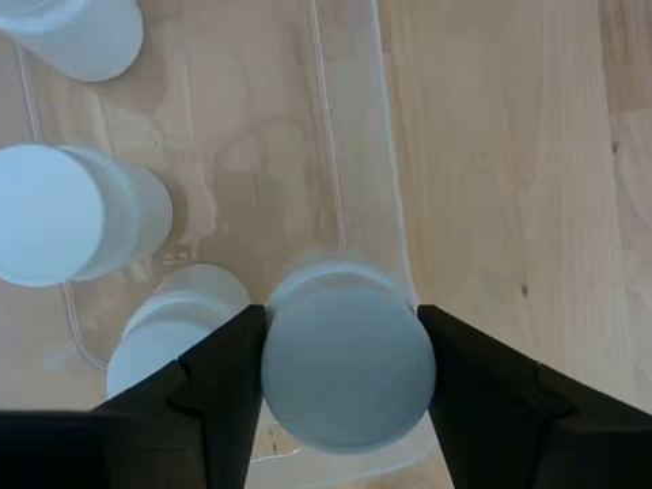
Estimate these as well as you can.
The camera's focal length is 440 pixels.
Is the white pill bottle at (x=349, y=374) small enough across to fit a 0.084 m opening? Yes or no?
yes

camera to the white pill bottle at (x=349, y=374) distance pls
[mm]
around 89 mm

